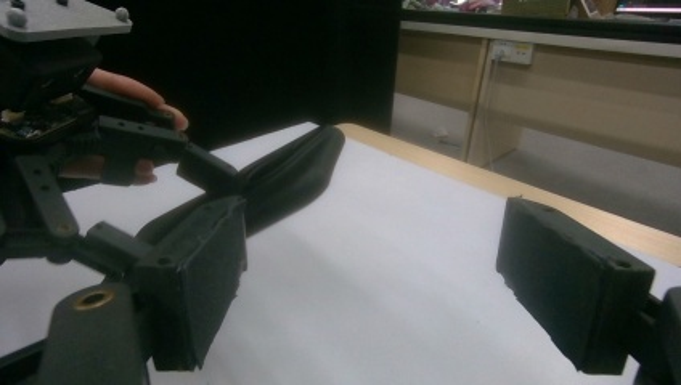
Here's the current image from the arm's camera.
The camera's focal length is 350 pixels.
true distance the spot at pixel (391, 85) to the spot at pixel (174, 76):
33.2 in
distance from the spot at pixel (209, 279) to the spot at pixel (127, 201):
15.8 in
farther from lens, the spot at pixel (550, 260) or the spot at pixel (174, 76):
the spot at pixel (174, 76)
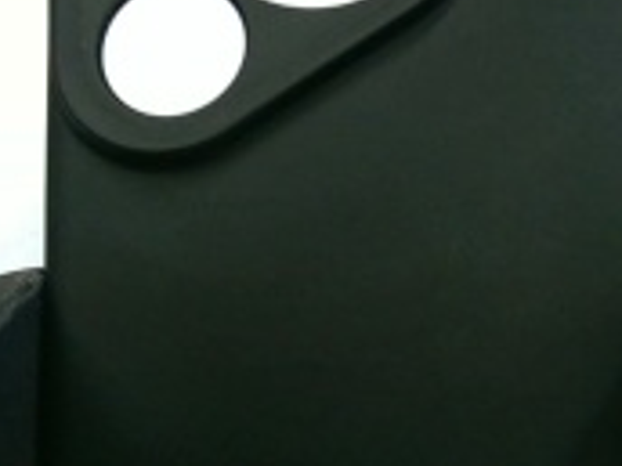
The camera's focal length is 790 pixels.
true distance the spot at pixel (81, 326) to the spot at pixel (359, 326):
1.2 in
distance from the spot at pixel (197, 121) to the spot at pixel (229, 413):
1.2 in
